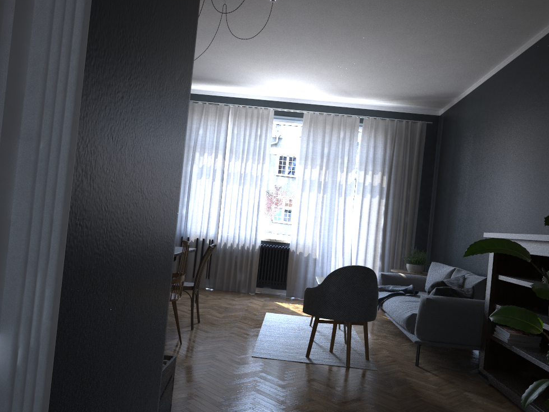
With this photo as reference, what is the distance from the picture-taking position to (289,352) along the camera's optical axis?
417cm

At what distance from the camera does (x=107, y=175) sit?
4.13 ft

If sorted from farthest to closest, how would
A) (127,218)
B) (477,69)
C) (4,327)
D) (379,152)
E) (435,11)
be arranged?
(379,152)
(477,69)
(435,11)
(127,218)
(4,327)

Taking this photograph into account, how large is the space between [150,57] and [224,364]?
2.70 m

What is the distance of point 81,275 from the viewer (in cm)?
116

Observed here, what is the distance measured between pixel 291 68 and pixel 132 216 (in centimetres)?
504

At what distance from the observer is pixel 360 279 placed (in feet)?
12.9

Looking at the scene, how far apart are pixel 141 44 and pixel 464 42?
424 centimetres

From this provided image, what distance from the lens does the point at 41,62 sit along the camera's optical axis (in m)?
0.87

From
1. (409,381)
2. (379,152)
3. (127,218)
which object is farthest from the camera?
(379,152)

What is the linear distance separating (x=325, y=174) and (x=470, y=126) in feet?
7.02

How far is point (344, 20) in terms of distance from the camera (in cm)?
462

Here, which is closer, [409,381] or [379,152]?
[409,381]

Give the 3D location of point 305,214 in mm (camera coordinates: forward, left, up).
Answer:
(7418, -461, -135)

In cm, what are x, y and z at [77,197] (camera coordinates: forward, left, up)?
(110, 43, 2)

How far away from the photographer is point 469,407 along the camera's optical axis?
128 inches

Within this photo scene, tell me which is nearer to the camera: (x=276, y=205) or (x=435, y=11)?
(x=435, y=11)

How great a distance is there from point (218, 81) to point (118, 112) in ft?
19.8

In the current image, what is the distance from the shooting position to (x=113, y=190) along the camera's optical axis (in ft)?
4.30

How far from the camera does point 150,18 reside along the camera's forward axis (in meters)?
1.49

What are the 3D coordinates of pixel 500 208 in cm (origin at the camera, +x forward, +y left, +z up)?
(494, -225, -3)

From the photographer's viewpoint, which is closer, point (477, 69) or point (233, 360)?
point (233, 360)

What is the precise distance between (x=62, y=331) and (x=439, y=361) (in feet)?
13.0
